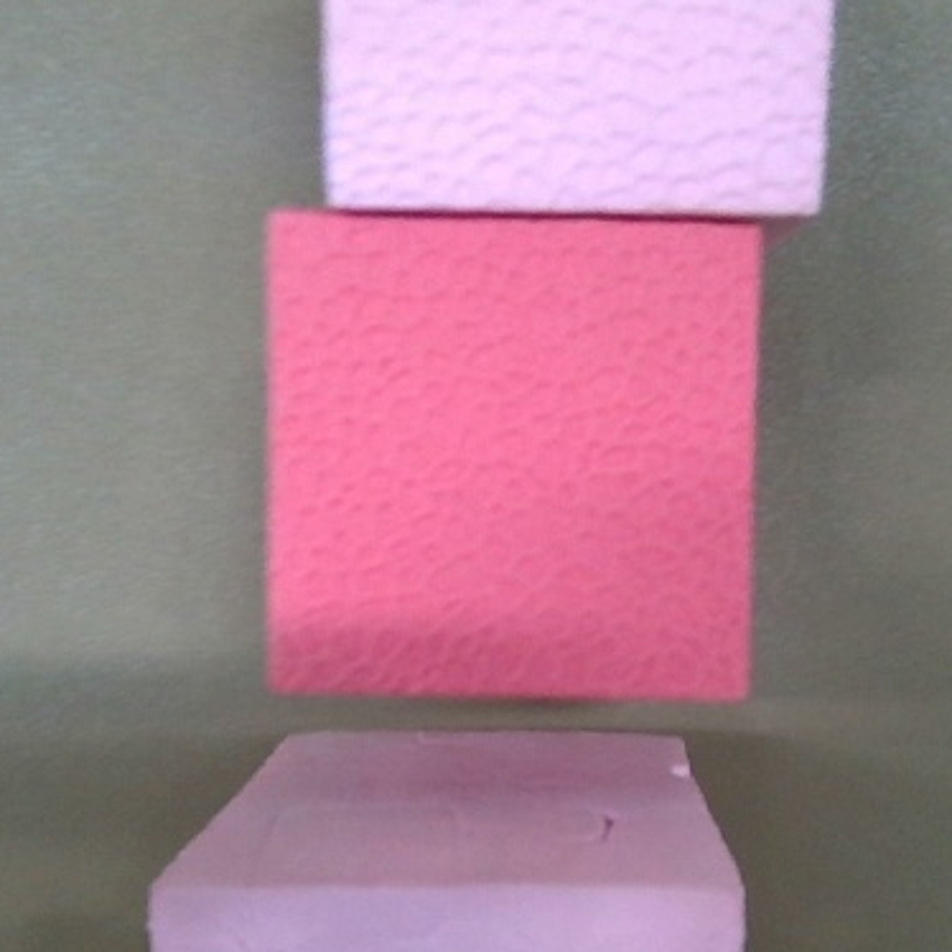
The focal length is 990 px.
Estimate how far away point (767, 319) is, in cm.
17.8
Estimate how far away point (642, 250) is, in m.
0.12
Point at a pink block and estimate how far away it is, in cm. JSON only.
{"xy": [512, 398], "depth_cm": 12.1}
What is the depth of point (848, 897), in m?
0.20
